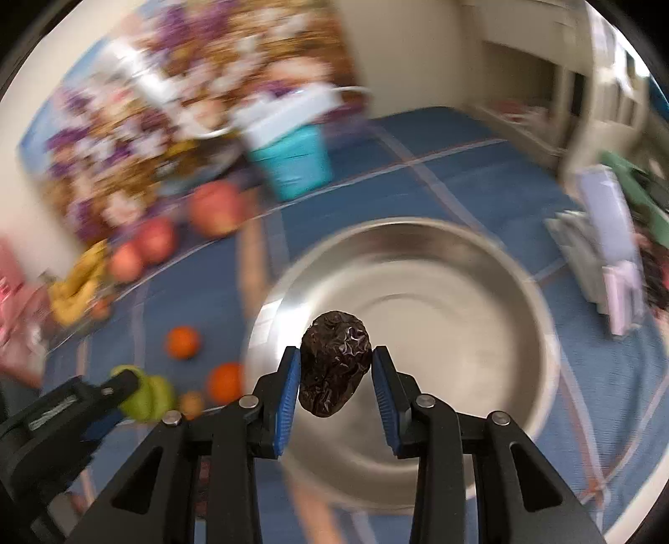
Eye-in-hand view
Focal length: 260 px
farther of pixel [476, 449] and pixel [364, 447] = Pixel [364, 447].
estimated 3D distance, pixel [364, 447] to pixel [162, 267] = 374 millimetres.
pixel [499, 136] camera depth = 306 millimetres.
true distance pixel [499, 136] to pixel [484, 118] = 122 millimetres.
pixel [484, 118] z-depth = 374 millimetres.
pixel [162, 267] observed depth = 339 millimetres.
measured depth of pixel [138, 256] = 334 millimetres.
